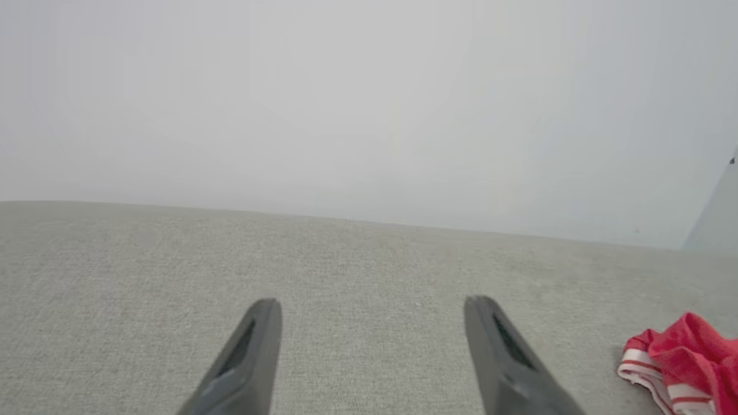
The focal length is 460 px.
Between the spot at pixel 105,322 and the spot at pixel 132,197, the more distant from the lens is the spot at pixel 132,197.
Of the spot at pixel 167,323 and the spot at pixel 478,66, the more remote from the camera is the spot at pixel 478,66.
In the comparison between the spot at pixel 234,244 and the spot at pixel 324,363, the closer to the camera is the spot at pixel 324,363.
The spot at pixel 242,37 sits 553 millimeters from the camera.
